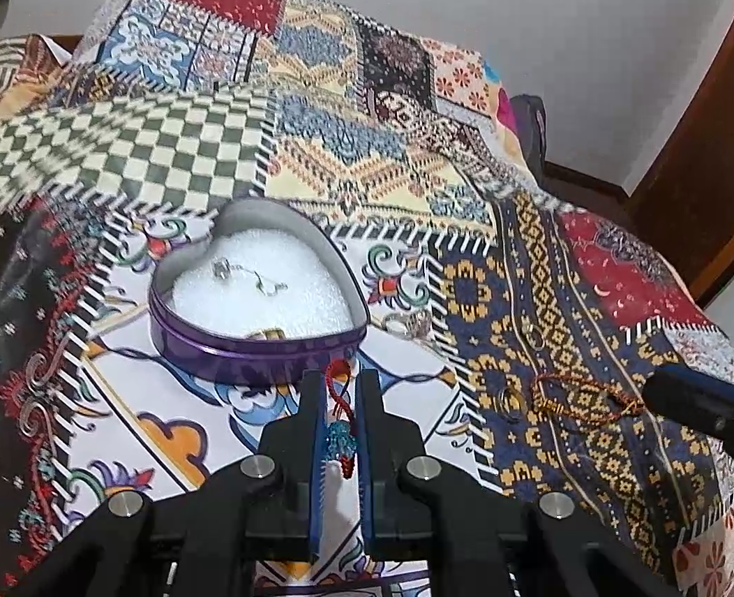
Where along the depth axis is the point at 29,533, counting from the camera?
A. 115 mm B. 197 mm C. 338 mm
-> A
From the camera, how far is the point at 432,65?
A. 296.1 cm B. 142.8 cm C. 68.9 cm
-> C
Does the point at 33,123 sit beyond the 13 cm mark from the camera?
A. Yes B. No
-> A
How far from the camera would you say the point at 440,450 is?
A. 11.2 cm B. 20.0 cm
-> B
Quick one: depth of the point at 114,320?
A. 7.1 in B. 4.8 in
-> A
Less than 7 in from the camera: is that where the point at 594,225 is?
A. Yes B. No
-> B
